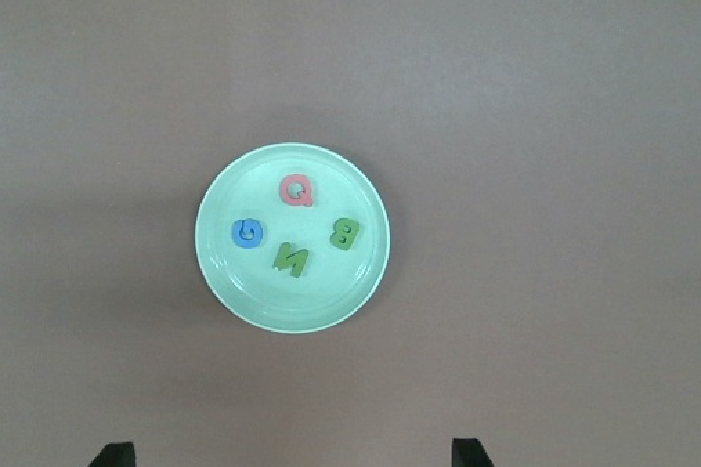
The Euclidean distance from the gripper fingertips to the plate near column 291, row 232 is 41.3 centimeters.
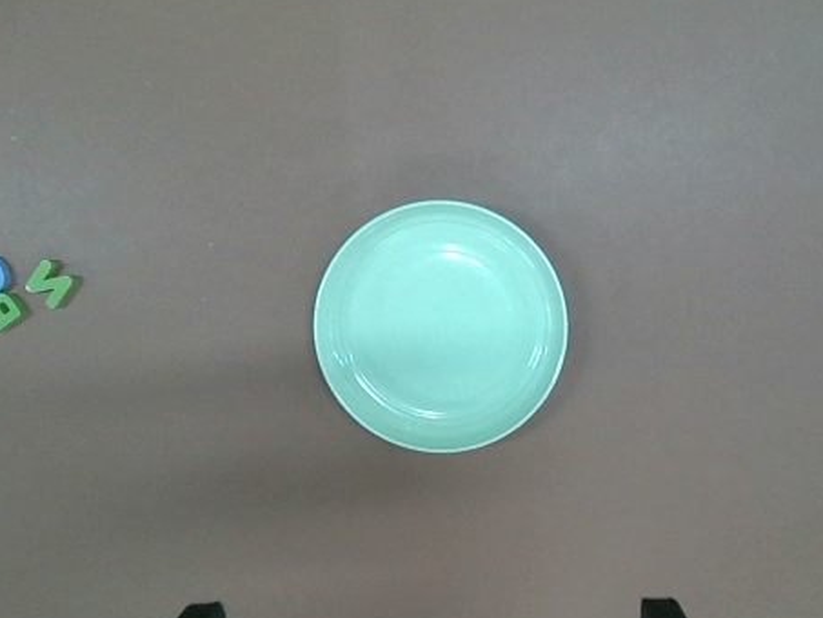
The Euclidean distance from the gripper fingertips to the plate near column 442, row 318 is 41.7 centimeters.
